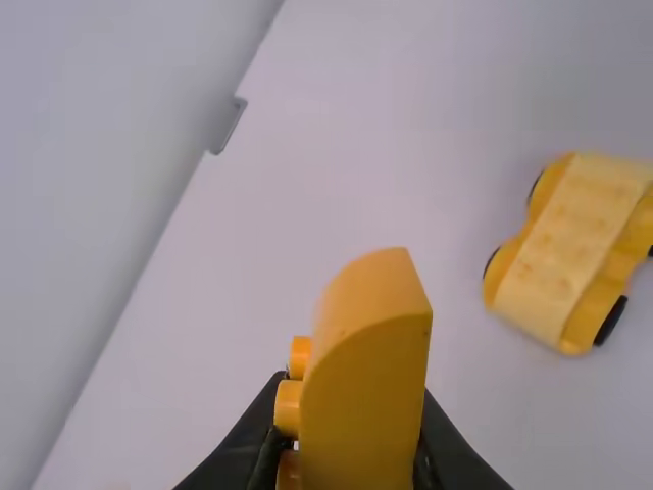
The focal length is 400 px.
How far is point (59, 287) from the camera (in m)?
0.419
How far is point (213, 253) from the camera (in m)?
0.382
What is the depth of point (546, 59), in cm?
24.7
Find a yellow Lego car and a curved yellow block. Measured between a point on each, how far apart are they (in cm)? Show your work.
Yellow Lego car: at (556, 280), depth ≈ 17.6 cm
Curved yellow block: at (361, 398), depth ≈ 6.5 cm
Difference across the image ≈ 9.5 cm
Depth difference = 17.6 - 6.5 = 11.1 cm
Total distance = √(difference across the image² + depth difference²) = √(9.5² + 11.1²) = 14.6 cm
